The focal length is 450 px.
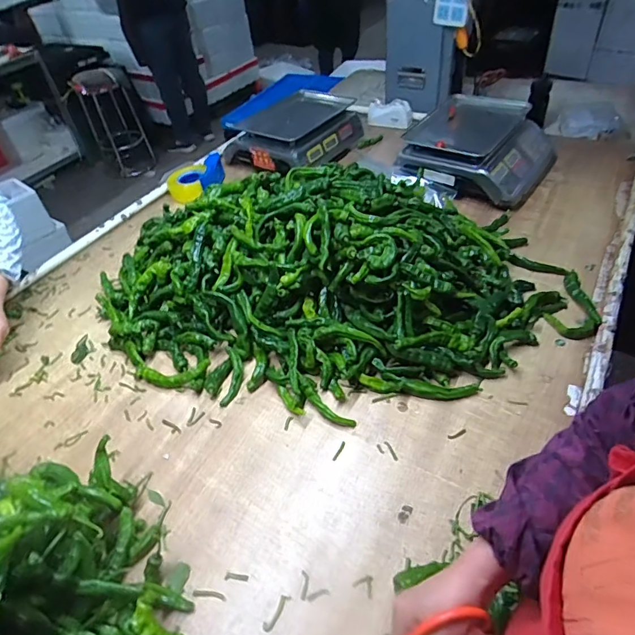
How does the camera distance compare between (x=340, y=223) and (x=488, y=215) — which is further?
(x=488, y=215)

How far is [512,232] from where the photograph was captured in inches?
41.34

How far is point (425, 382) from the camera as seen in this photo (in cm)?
75.0

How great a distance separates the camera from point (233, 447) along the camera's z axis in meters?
0.724

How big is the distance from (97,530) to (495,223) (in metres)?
1.001

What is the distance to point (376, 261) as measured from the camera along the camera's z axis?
77.2 cm

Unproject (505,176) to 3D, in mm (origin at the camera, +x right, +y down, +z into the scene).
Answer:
(467, -351, 1117)

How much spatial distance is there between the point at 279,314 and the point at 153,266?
0.282 m

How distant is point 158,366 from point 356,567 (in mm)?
509

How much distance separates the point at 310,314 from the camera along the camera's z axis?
0.830 m

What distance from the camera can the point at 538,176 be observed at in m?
1.210

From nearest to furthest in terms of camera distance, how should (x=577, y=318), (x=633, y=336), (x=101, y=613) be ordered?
(x=101, y=613)
(x=577, y=318)
(x=633, y=336)

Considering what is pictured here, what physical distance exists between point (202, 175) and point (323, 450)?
3.195ft

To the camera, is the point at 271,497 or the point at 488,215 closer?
the point at 271,497

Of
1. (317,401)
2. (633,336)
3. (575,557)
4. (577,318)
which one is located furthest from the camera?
(633,336)

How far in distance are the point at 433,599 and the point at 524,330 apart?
0.546 m

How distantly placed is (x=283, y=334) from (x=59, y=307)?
57.1 cm

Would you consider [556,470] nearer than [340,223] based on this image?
Yes

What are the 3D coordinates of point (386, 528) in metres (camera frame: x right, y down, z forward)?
(0.095, 0.287, 0.613)

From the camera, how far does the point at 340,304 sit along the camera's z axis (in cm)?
82.3

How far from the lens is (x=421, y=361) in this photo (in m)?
0.748

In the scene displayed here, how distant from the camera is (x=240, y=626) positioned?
1.795 feet

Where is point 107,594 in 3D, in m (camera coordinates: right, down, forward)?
(-0.248, 0.327, 0.530)
